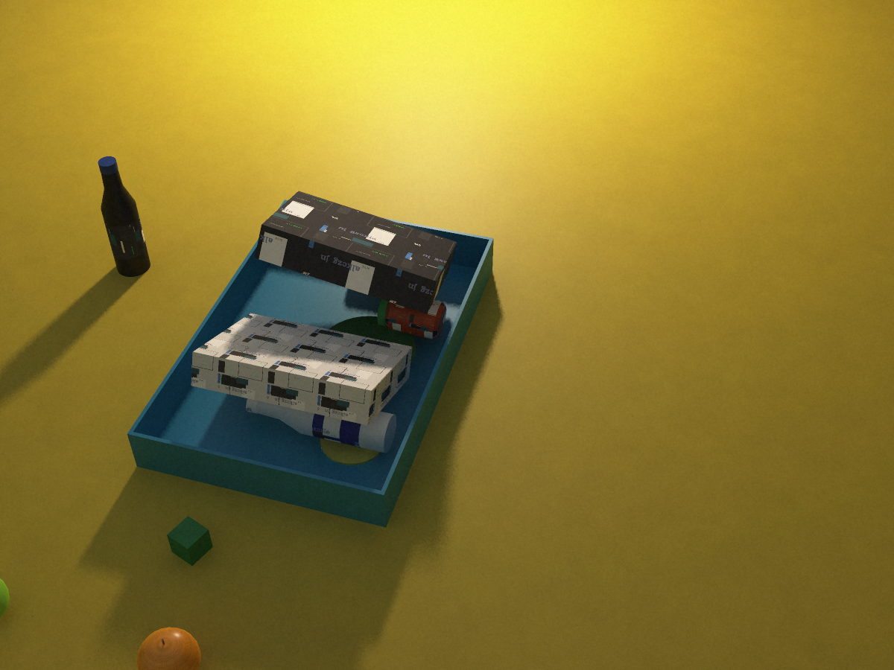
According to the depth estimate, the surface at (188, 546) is 1.53 metres from the camera.
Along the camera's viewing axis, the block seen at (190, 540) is 1.53 metres out.
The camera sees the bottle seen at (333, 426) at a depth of 1.67 metres.
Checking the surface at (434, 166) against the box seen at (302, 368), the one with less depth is the box seen at (302, 368).
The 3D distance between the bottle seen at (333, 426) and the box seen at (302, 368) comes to 0.11 metres.
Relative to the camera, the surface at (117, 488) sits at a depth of 1.65 metres.
